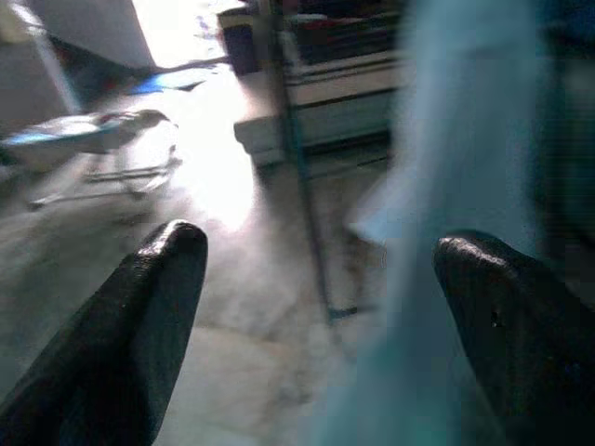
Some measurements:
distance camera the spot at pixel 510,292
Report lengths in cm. 6.9 cm.
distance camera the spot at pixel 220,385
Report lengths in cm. 81.2 cm.
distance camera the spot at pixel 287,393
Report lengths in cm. 78.6 cm.
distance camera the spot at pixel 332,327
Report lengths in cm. 86.8 cm.
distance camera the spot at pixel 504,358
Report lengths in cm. 6.9 cm.
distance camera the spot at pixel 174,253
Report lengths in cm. 8.0 cm.
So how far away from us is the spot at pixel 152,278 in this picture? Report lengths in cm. 6.9 cm.
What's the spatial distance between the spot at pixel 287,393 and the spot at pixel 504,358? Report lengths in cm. 79.3 cm.
